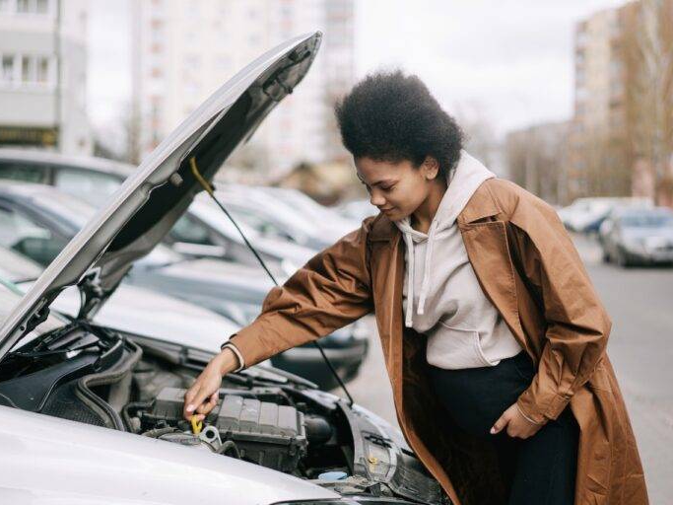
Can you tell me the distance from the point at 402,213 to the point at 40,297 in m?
1.05

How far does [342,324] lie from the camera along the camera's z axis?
280 cm

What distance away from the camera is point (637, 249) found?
19.1 meters

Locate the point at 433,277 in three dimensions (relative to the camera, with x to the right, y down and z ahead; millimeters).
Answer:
(291, 76, 2387)

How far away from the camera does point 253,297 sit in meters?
5.88

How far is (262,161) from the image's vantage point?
6492 cm

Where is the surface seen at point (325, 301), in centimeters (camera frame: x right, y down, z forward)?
(-4, 17, 274)

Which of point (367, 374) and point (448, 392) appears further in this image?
point (367, 374)

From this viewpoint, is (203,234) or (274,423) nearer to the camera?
(274,423)

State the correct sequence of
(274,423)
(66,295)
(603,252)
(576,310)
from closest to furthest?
(576,310) < (274,423) < (66,295) < (603,252)

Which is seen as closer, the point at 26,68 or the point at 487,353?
the point at 487,353

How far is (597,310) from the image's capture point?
7.17ft

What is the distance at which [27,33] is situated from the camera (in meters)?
33.4

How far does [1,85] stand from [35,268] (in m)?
31.3

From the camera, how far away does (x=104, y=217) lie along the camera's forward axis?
207cm

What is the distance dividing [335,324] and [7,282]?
1.40 metres

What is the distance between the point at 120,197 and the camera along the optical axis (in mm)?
2072

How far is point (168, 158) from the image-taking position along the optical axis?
2.16 metres

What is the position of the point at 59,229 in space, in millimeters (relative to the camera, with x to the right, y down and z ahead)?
(-1959, -164, 5627)

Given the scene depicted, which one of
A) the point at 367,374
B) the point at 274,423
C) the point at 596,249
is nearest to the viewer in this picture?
the point at 274,423

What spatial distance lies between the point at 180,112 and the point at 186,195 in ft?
256

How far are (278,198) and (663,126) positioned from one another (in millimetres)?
30776

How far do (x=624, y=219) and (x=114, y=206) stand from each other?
66.8 feet
